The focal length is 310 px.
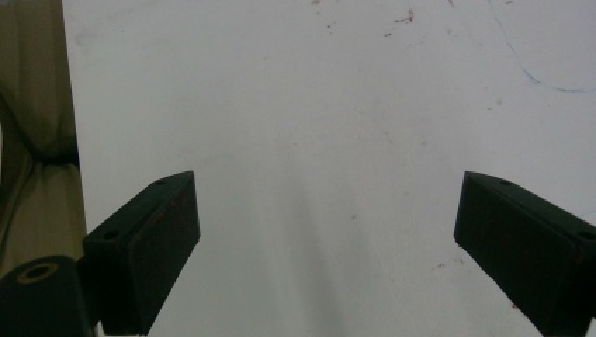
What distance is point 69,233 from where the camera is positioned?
28.8 cm

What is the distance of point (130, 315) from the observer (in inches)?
2.49

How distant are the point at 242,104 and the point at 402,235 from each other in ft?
0.431

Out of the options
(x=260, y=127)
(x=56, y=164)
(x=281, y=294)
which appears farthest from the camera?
(x=56, y=164)

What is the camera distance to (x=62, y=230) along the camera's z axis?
286 millimetres

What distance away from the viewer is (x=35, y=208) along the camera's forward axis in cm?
28.8

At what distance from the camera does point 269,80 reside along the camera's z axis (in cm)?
20.7

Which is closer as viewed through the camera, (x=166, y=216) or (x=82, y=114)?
(x=166, y=216)

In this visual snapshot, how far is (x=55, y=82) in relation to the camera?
13.14 inches

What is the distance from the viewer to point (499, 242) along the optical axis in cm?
8.0

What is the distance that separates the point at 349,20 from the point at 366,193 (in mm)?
123

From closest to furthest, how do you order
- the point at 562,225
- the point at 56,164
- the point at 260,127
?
the point at 562,225 → the point at 260,127 → the point at 56,164

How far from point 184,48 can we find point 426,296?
225 millimetres

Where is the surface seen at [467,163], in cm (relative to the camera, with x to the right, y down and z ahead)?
(10.6, -0.3, 19.0)

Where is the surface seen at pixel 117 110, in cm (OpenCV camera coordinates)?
(-12.3, -4.0, 20.8)

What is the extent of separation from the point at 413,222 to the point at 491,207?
0.343ft

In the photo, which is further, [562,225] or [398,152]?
[398,152]

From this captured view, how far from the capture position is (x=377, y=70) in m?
0.206

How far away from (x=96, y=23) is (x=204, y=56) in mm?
89

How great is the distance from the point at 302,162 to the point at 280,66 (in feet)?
0.227

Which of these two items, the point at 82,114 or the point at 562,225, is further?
the point at 82,114

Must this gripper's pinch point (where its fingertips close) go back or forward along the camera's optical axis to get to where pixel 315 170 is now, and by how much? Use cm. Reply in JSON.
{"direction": "forward", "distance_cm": 8.0}

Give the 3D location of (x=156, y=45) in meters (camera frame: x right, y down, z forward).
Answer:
(-0.101, -0.088, 0.218)

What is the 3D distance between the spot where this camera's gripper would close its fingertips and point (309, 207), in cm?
7.8

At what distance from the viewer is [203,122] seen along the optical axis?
203mm

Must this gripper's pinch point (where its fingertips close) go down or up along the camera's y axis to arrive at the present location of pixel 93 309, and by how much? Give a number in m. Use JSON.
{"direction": "down", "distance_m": 0.022}

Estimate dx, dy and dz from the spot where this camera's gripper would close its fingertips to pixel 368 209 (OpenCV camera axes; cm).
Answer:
(3.5, 1.9, 7.3)
